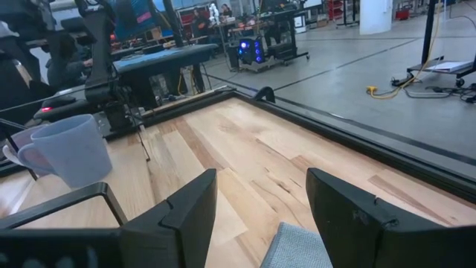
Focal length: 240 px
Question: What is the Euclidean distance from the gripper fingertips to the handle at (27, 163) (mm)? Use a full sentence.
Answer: Distance from the claw tips to the handle at (27, 163) is estimated at 427 mm.

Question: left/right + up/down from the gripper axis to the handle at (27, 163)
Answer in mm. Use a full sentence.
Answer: To line the gripper up with the handle at (27, 163) in its own frame, it should move 338 mm to the left and 115 mm down.

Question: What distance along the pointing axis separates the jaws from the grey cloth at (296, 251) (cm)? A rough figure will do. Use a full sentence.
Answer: The approach depth from the fingertips to the grey cloth at (296, 251) is about 9 cm.

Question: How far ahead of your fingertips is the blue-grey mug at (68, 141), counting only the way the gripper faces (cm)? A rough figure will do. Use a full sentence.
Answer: Ignoring sideways offset, the blue-grey mug at (68, 141) is ahead of the fingertips along the approach axis by 23 cm.

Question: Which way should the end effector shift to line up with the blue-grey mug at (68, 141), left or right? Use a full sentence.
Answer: To line up with the blue-grey mug at (68, 141), the gripper must shift left.

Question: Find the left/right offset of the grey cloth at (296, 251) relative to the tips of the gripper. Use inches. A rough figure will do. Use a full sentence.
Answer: The left/right gap between the gripper fingers and the grey cloth at (296, 251) measures 2 in to the right.

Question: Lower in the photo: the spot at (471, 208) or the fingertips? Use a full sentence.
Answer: The spot at (471, 208) is lower in the photo.

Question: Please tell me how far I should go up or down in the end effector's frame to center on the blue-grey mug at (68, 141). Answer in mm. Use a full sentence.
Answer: The TCP, moving up or down in the gripper frame to center on the blue-grey mug at (68, 141), needs to go 79 mm down.

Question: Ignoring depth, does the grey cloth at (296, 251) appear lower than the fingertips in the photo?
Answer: Yes.

